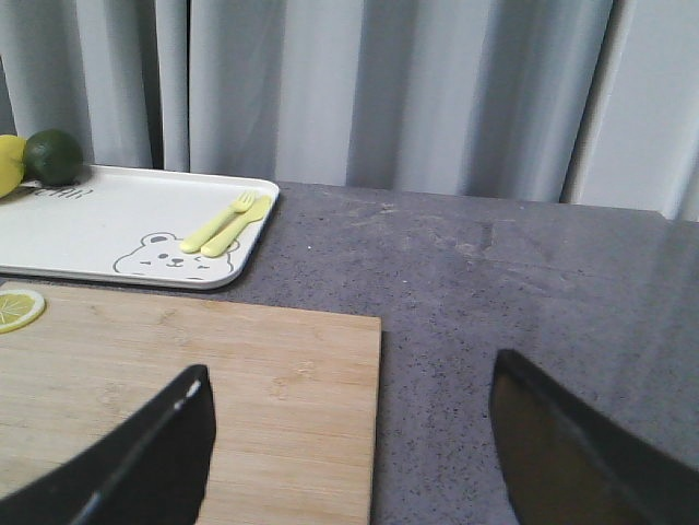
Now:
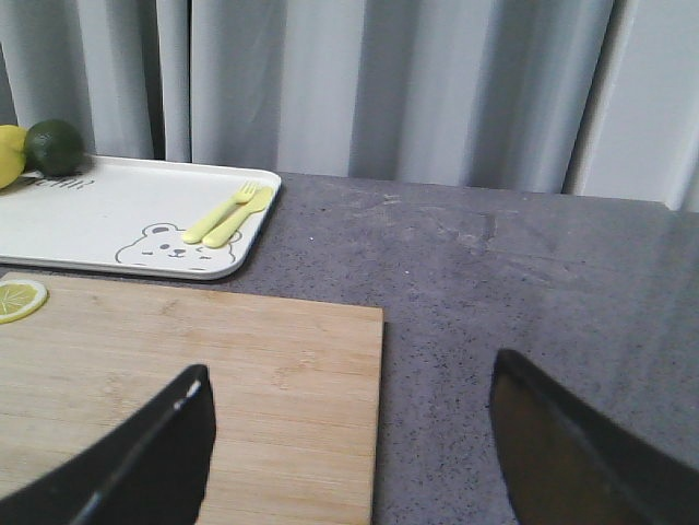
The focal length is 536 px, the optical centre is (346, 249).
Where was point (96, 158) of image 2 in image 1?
[95, 167]
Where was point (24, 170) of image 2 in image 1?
[23, 179]
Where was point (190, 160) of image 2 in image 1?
[188, 169]
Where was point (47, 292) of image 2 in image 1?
[45, 302]
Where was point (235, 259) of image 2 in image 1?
[233, 269]
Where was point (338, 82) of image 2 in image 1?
[335, 92]
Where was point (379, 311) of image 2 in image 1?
[377, 320]
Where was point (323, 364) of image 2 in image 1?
[321, 374]
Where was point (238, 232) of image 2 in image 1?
[236, 241]
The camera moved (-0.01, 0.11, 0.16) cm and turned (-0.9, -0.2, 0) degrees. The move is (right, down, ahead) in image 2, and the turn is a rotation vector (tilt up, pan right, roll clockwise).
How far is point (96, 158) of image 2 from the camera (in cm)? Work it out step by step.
Same point in image 1: (95, 167)
Lens distortion: small
Corrected for the turn = (95, 167) rotated by (0.9, 0.2, 0) degrees = (97, 159)
Disparity in x = 97 - 96 = 1 px, too small to triangulate
Estimated depth ≈ 73.1 cm
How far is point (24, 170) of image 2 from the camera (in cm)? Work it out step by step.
Same point in image 1: (23, 179)
Lens distortion: small
Corrected for the turn = (23, 179) rotated by (0.9, 0.2, 0) degrees = (25, 171)
Disparity in x = 25 - 24 = 1 px, too small to triangulate
Estimated depth ≈ 66.9 cm
